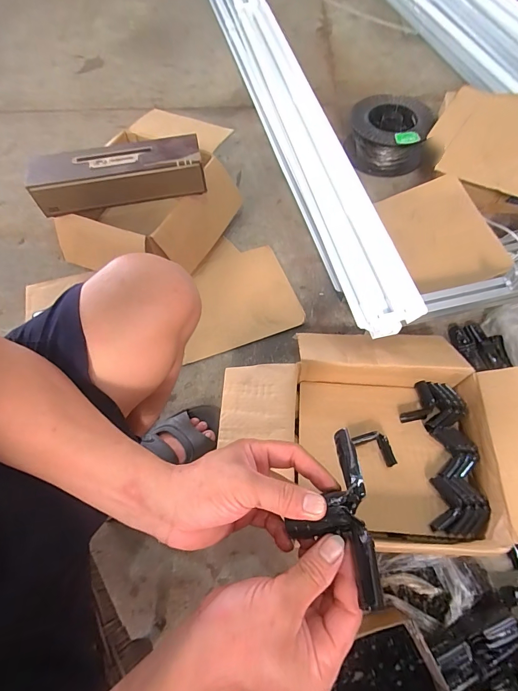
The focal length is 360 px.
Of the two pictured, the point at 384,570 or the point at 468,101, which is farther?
the point at 468,101

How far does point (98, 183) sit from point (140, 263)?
21.66 inches

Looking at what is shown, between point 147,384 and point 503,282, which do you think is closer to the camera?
point 147,384

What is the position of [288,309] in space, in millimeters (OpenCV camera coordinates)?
(70, -84, 841)

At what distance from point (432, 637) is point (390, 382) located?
1.341 feet

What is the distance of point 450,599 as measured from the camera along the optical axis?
1.889 feet

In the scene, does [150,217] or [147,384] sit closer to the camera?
[147,384]

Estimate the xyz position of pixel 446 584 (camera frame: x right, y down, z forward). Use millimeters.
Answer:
(305, 389, 582)

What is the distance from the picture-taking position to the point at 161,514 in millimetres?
279

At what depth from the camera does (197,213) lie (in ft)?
2.896

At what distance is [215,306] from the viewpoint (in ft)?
2.760

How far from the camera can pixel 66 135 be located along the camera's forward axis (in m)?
1.247

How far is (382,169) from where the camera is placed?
111.3cm

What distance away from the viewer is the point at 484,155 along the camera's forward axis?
0.924 m

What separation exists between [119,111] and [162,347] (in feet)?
4.128

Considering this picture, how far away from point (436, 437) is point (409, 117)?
3.045ft

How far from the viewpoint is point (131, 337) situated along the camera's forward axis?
0.364m

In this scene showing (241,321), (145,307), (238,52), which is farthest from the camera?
(238,52)

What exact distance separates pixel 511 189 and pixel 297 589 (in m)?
1.050

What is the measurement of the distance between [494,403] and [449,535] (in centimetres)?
23.1

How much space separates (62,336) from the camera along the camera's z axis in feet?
1.181

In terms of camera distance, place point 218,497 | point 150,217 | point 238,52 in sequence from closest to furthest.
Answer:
point 218,497 → point 150,217 → point 238,52

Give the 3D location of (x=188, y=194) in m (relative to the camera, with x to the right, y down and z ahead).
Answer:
(-0.166, -0.358, 0.847)
